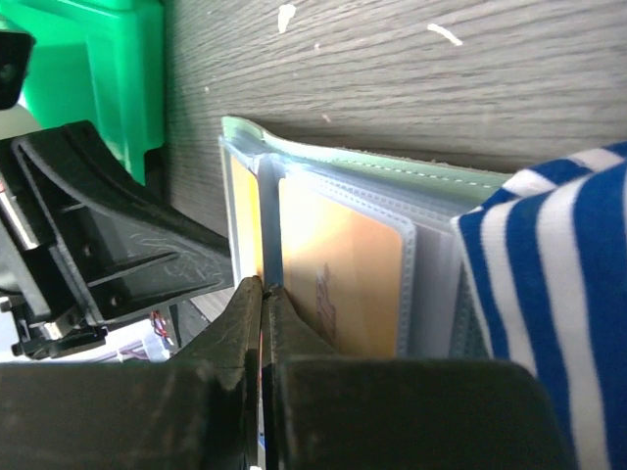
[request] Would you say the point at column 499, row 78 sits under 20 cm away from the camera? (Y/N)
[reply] Y.
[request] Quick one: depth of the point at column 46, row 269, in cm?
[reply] 19.3 cm.
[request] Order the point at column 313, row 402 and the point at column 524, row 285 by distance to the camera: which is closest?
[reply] The point at column 313, row 402.
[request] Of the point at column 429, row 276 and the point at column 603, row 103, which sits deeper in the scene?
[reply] The point at column 429, row 276.
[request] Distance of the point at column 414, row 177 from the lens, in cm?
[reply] 10.7 cm.
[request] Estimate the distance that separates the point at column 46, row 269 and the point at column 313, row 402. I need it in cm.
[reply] 20.6 cm.
